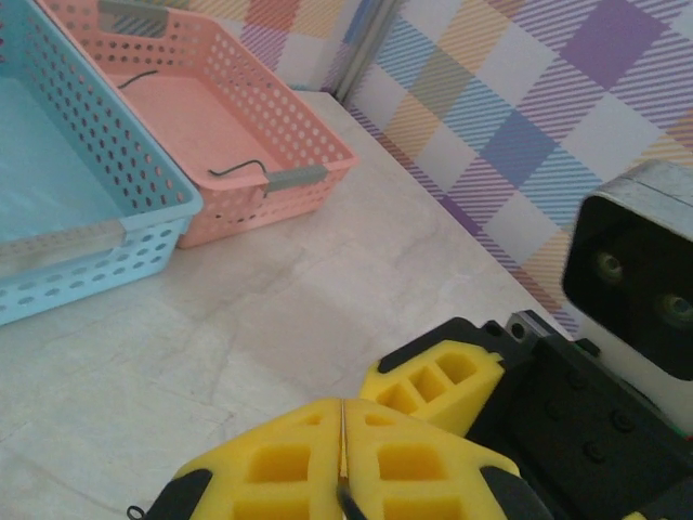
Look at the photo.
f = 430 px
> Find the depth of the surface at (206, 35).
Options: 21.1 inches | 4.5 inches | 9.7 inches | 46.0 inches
21.1 inches
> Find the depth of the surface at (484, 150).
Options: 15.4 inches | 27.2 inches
27.2 inches
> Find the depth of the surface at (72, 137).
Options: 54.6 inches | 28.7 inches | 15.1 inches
15.1 inches
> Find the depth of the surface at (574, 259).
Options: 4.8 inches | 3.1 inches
4.8 inches
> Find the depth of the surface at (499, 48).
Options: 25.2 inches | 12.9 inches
25.2 inches
